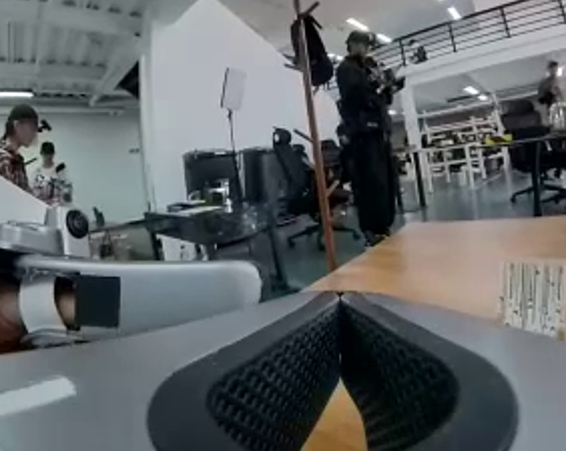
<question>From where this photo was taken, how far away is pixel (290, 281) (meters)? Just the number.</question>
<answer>2.15</answer>
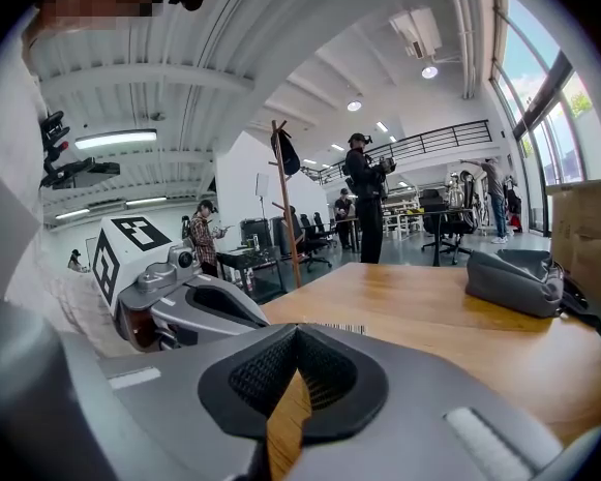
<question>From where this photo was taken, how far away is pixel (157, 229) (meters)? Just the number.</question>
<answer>0.14</answer>
